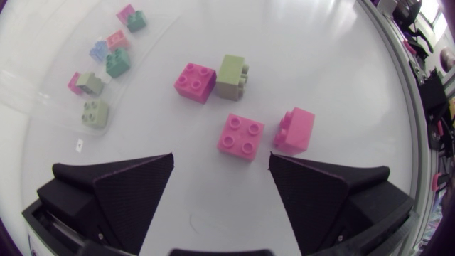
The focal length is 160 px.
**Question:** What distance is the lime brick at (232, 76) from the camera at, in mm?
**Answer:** ~134 millimeters

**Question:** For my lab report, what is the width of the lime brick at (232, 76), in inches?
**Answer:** ~1.0 inches

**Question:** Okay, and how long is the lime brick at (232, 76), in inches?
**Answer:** ~1.6 inches

